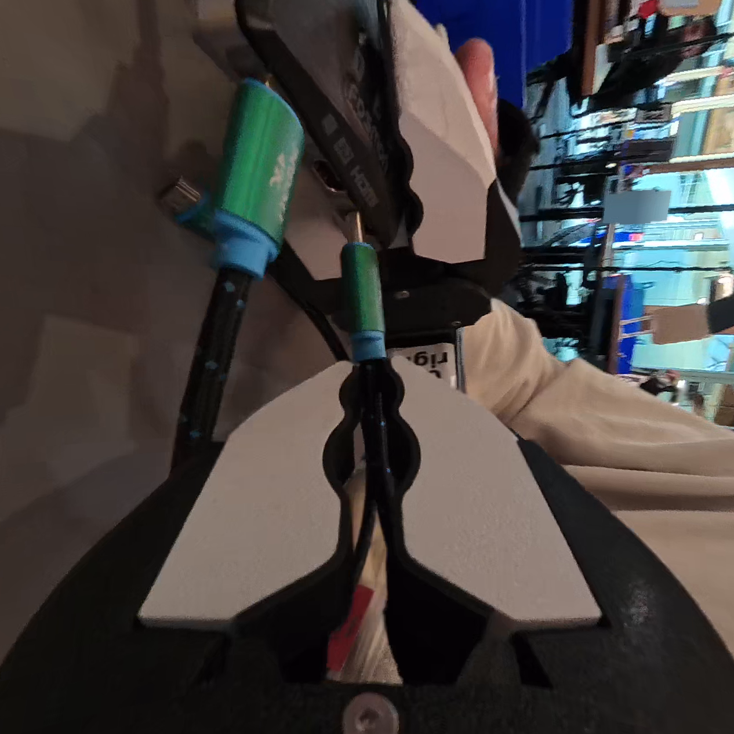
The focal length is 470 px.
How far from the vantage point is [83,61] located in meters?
0.16

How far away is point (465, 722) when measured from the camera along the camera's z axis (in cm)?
4.6

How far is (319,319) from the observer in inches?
8.67

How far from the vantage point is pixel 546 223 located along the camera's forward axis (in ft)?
15.26

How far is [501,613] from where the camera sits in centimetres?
6.1

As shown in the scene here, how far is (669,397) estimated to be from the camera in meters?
3.90

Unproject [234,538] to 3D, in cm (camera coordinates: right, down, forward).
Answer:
(-2.1, 2.7, 7.3)

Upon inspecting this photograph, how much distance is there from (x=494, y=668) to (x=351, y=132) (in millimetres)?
111

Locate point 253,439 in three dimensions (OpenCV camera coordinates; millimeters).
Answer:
(-23, 15, 94)

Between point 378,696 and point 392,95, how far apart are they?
0.12 m

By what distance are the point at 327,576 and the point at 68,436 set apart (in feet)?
0.42

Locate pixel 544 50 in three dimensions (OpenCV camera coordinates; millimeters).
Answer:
(153, -270, 419)

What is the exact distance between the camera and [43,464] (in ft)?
0.49

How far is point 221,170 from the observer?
0.304 ft

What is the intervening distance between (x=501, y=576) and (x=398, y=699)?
25 millimetres

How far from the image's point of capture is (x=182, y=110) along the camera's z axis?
19.1 centimetres
